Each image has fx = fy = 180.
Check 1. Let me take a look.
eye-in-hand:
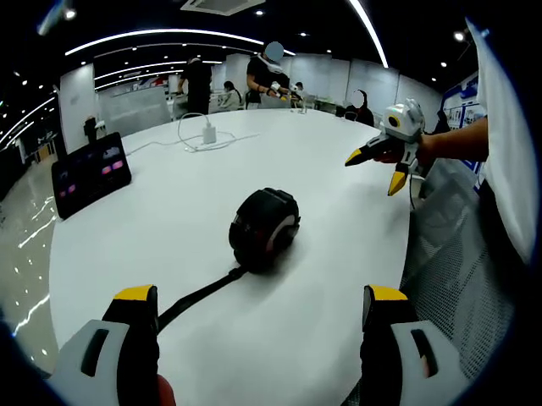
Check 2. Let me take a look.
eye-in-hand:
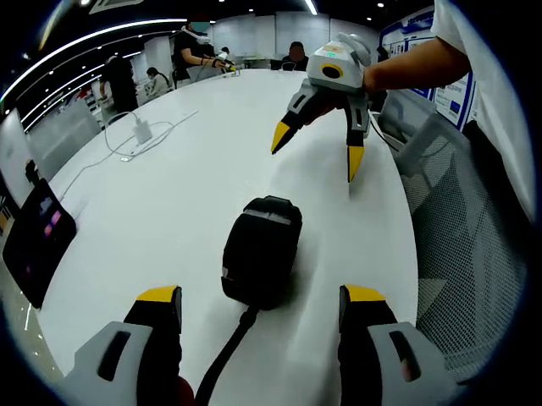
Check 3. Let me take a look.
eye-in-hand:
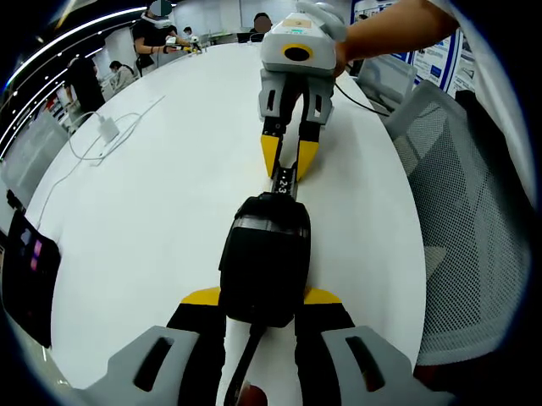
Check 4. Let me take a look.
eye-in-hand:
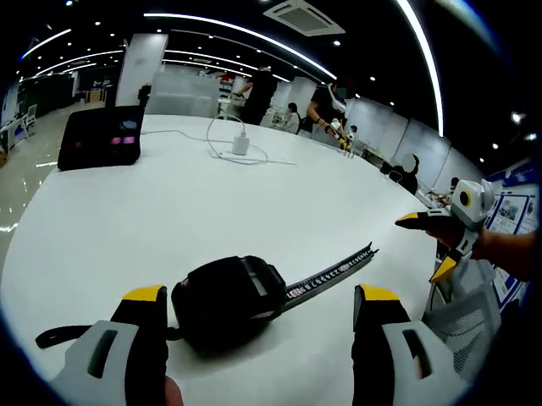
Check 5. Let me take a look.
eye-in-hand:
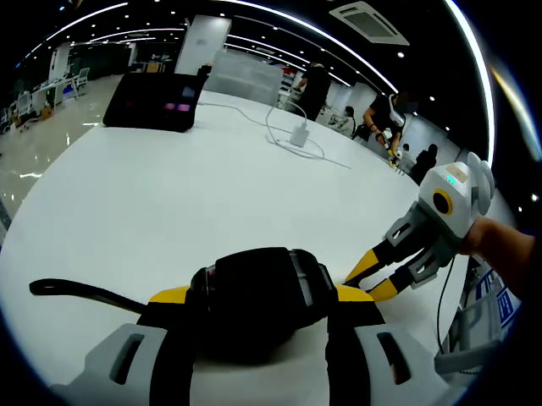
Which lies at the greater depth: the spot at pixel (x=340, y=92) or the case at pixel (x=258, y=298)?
spot at pixel (x=340, y=92)
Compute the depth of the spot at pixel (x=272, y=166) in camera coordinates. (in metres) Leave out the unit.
0.35
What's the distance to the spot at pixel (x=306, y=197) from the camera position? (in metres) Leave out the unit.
0.31
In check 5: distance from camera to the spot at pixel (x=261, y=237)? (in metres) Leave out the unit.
0.21
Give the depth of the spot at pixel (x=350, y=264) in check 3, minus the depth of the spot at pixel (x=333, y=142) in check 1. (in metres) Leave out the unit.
-0.55
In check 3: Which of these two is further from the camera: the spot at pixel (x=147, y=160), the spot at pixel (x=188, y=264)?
spot at pixel (x=147, y=160)
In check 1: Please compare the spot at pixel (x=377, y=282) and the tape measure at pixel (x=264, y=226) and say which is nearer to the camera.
tape measure at pixel (x=264, y=226)
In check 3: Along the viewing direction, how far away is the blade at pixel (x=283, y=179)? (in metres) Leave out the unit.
0.20
